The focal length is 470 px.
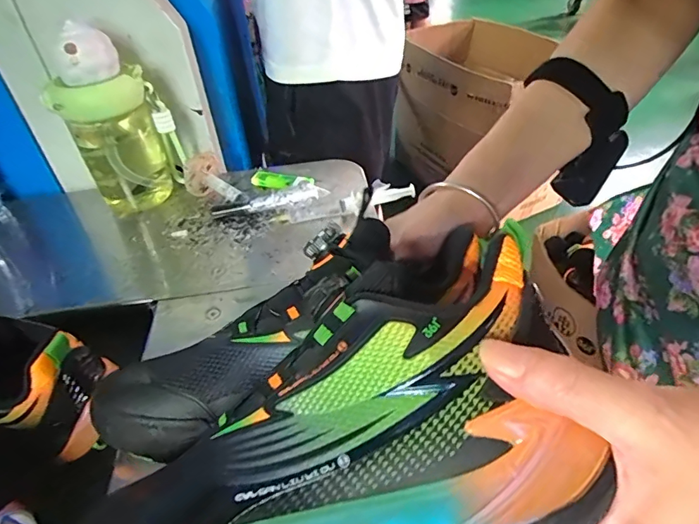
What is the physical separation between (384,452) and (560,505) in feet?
0.203

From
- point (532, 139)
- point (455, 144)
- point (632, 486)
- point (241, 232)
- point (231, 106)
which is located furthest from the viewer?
point (455, 144)

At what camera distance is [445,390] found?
181mm

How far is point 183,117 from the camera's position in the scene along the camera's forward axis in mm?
569

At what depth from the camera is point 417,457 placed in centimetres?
17.4

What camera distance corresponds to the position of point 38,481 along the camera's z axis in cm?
35.3

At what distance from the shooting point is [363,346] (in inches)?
7.69

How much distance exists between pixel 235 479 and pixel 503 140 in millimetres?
280

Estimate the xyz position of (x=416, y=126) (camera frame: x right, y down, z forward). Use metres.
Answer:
(0.230, -0.464, 1.605)

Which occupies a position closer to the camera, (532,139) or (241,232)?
(532,139)

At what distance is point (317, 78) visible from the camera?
685 mm

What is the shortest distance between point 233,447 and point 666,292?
0.437m

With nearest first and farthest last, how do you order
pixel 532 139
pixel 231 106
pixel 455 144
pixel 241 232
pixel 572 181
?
1. pixel 532 139
2. pixel 572 181
3. pixel 241 232
4. pixel 231 106
5. pixel 455 144

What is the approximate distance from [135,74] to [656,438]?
0.551 metres

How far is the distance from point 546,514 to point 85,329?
16.05 inches

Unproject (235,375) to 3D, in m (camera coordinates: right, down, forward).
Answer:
(-0.065, 0.064, 0.267)

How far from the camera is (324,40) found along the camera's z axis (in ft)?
2.165

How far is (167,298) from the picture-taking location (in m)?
0.463

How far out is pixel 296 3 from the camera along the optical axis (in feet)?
2.039

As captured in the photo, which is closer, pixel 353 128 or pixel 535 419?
pixel 535 419

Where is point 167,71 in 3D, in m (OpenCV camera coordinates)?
(-0.223, -0.234, 0.568)

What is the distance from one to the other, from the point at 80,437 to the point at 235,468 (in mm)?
233

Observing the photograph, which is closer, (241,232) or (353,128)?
(241,232)
